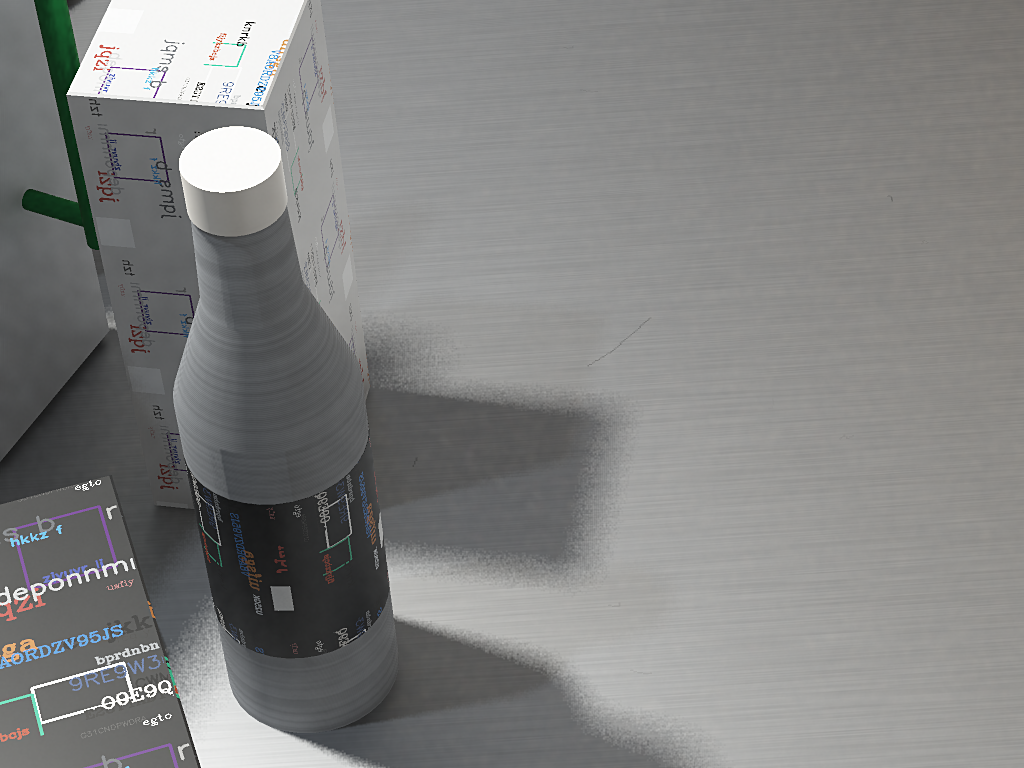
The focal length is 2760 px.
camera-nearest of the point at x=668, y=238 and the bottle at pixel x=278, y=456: the bottle at pixel x=278, y=456
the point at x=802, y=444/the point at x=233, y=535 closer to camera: the point at x=233, y=535
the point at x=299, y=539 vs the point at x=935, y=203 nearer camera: the point at x=299, y=539
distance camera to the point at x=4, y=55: 97.2 cm
